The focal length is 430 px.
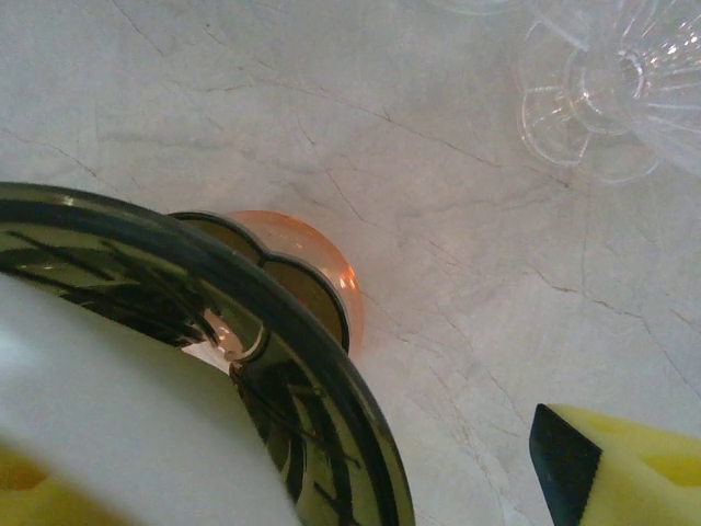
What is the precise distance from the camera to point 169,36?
0.205m

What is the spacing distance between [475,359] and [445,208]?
0.267 feet

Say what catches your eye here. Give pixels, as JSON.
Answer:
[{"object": "filter", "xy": [111, 407]}, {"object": "clear plastic dripper", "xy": [613, 89]}]

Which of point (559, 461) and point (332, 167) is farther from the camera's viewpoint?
point (332, 167)

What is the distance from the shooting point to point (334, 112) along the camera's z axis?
0.211m

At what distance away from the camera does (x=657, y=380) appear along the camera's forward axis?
0.231 meters

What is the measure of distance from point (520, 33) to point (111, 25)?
19.8 centimetres

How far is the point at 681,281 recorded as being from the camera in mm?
226

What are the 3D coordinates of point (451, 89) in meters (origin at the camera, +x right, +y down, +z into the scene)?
(0.052, -0.086, 0.211)

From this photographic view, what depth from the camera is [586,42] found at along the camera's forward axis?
0.690ft

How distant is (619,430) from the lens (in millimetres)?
76

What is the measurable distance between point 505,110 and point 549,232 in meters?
0.066

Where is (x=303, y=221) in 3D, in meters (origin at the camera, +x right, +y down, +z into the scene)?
(-0.021, -0.021, 0.217)

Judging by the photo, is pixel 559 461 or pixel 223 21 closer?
pixel 559 461

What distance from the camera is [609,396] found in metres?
0.232

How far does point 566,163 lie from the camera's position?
0.217 meters

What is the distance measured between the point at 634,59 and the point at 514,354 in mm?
160
